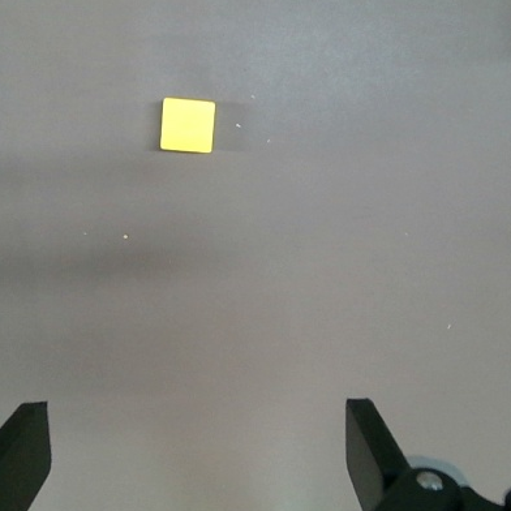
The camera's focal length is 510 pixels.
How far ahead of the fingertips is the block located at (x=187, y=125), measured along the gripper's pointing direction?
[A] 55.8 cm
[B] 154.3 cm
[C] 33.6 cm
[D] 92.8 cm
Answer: C
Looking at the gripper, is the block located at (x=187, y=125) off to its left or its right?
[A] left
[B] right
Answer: A
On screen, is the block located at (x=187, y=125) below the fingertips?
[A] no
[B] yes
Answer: A
